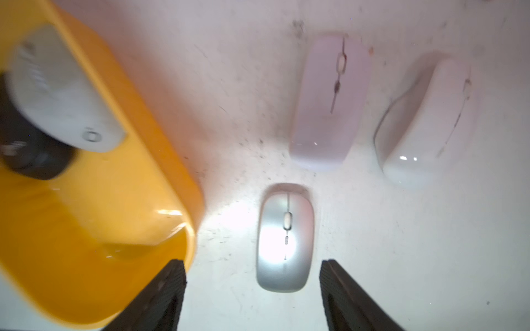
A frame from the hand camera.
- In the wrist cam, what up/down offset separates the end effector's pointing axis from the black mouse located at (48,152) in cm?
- Up: 2.1 cm
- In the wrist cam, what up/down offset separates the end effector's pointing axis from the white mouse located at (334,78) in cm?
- Up: 7.8 cm
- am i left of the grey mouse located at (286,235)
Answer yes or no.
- Yes
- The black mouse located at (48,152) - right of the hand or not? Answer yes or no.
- No
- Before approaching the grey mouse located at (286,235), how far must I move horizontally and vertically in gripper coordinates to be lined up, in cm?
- Right: 3.0 cm and down: 6.2 cm
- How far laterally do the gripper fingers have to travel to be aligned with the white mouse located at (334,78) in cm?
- Right: 7.0 cm
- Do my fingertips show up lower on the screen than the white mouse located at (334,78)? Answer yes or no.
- Yes
